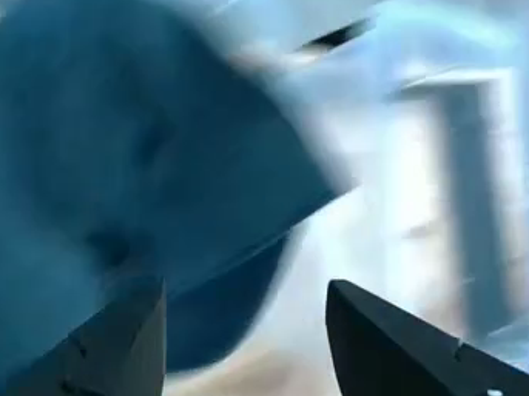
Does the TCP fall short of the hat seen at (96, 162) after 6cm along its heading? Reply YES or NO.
YES
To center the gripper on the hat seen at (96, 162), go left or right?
Left
